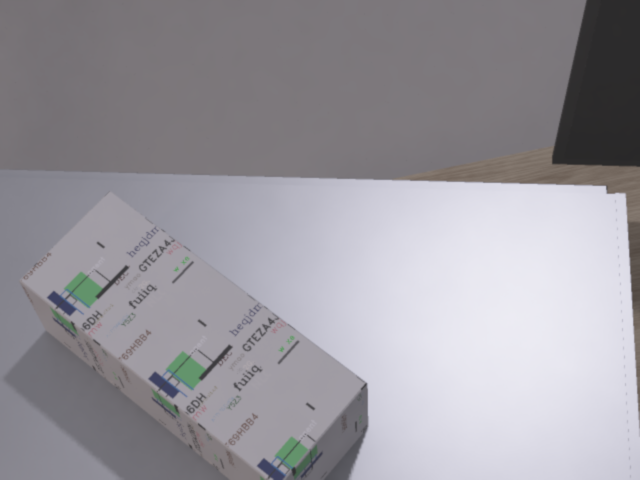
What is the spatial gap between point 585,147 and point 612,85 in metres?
0.10

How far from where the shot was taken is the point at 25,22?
2504 mm

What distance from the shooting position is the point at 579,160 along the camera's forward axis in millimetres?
1183

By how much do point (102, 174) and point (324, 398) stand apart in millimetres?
264

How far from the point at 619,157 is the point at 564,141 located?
5.5 cm

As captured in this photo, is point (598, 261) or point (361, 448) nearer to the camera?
point (361, 448)

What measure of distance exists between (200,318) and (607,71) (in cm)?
44.4

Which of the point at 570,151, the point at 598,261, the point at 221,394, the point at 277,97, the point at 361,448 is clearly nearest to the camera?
the point at 221,394

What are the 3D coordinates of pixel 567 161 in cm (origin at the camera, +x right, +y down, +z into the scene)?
(21.8, -6.9, 118.5)

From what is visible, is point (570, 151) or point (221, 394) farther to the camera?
point (570, 151)

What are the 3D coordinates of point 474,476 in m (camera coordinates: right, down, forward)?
(0.093, 0.142, 0.808)

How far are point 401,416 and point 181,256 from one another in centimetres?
16.7

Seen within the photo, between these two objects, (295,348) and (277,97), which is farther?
(277,97)

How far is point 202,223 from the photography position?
0.90 metres

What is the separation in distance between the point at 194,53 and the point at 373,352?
5.516 feet

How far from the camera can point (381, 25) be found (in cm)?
247.0

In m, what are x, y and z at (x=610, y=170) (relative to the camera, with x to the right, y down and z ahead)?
(0.277, -0.066, 1.282)

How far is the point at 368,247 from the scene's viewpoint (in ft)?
2.90

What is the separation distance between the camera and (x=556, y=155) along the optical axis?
3.863ft

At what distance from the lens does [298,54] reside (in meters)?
2.45

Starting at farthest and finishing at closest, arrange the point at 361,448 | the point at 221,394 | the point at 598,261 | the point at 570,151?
the point at 570,151, the point at 598,261, the point at 361,448, the point at 221,394

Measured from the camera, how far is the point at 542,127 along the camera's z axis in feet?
7.73

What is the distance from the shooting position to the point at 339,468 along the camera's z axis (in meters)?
0.81
